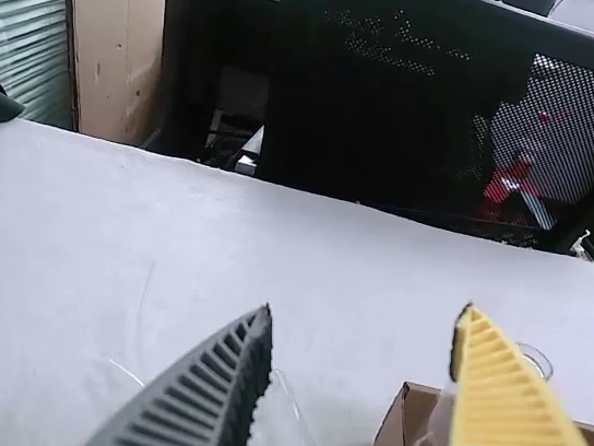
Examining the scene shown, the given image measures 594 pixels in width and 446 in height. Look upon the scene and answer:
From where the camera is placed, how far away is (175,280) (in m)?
0.377

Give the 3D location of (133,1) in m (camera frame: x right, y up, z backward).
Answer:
(-0.474, 0.642, -1.449)

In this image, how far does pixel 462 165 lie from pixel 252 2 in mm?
1461

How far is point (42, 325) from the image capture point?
1.041 ft

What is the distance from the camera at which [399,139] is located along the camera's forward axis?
0.646 m

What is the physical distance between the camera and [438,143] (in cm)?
64.4

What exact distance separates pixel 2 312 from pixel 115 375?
8.9 centimetres

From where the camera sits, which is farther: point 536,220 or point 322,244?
point 536,220

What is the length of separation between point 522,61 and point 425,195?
215 mm

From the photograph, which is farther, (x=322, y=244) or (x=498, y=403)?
(x=322, y=244)

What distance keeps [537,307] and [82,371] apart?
37.7 cm

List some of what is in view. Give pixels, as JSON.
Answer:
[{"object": "clear bottle", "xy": [533, 363]}]

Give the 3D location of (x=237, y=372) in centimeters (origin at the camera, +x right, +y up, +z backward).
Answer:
(-1.2, -3.0, -9.9)

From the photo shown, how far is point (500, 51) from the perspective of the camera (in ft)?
1.795

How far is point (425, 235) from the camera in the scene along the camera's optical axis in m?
0.512

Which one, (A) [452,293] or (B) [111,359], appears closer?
(B) [111,359]

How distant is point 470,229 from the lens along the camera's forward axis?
71.2cm

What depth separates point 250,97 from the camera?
2.069 metres
